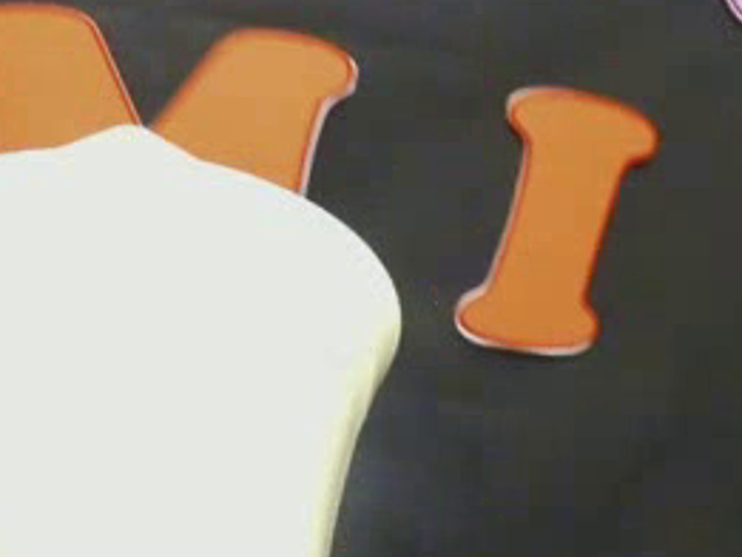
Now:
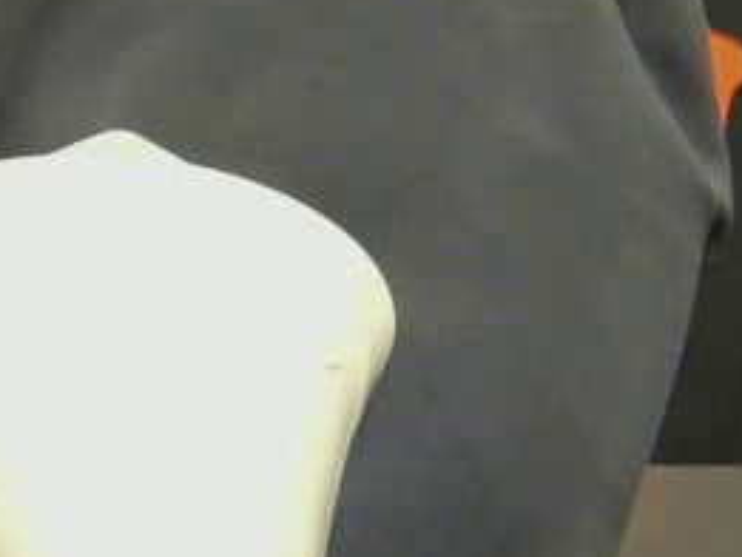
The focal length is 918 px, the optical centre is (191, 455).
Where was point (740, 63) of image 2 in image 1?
[636, 137]
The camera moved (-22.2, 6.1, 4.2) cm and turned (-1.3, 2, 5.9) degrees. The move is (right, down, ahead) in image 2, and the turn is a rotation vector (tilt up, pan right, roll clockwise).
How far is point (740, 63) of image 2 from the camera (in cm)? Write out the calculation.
In image 1: (636, 137)
Lens distortion: too large to triangulate
Depth ≈ 80.4 cm
